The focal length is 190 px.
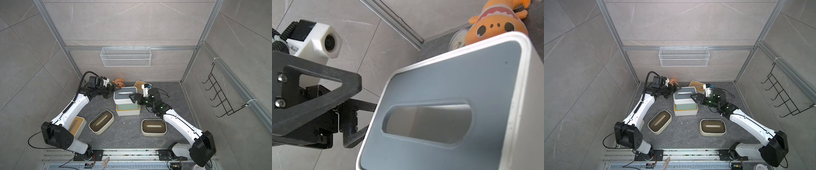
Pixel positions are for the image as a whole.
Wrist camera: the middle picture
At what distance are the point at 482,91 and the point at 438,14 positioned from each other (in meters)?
0.614

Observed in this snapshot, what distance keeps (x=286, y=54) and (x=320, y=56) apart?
0.077m

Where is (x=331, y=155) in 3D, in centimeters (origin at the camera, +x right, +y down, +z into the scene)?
(-26.3, 23.3, 66.6)

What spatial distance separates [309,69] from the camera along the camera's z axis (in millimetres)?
173

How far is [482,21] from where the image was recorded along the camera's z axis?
399mm

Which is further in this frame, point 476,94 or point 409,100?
point 409,100

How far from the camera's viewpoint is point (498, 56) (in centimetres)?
11.8

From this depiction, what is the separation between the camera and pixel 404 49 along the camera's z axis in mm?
840

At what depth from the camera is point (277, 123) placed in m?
0.154

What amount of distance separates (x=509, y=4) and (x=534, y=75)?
412mm

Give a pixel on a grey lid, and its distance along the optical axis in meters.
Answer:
[444,161], 0.114 meters

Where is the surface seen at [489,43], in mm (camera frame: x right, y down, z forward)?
(57, -26, 130)

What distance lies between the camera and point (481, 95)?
0.115 metres

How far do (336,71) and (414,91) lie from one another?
7.0 centimetres

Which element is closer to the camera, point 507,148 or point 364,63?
point 507,148

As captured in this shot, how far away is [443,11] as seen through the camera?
65.9 cm

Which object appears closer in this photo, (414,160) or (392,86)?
(414,160)

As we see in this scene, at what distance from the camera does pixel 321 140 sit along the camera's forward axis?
24.0 centimetres
